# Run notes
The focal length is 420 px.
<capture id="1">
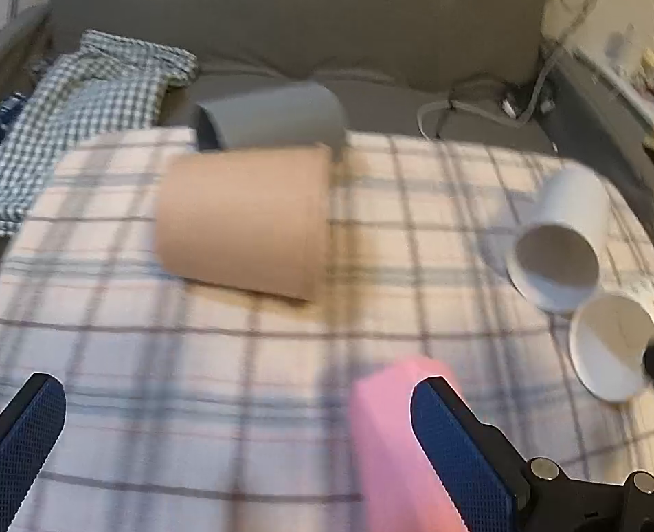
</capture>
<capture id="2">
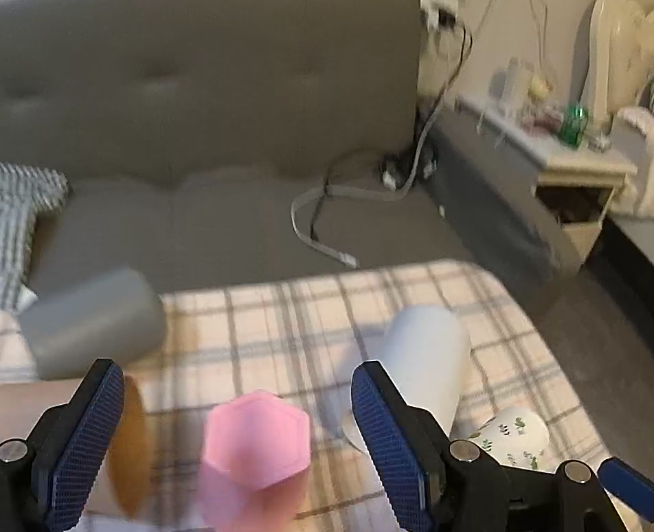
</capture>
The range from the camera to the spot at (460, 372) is 28 cm.
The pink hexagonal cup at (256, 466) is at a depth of 17 cm.
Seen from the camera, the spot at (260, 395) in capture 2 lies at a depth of 20 cm.
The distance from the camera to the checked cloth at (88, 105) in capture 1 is 61 cm.
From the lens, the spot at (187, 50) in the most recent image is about 72 cm away.
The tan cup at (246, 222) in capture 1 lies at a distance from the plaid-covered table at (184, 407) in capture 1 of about 10 cm.
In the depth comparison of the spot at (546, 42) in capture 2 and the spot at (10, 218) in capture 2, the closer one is the spot at (10, 218) in capture 2.
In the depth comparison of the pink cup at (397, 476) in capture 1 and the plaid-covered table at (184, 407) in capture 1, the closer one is the pink cup.
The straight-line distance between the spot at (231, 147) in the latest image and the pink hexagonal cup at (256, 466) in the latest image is 79 cm.
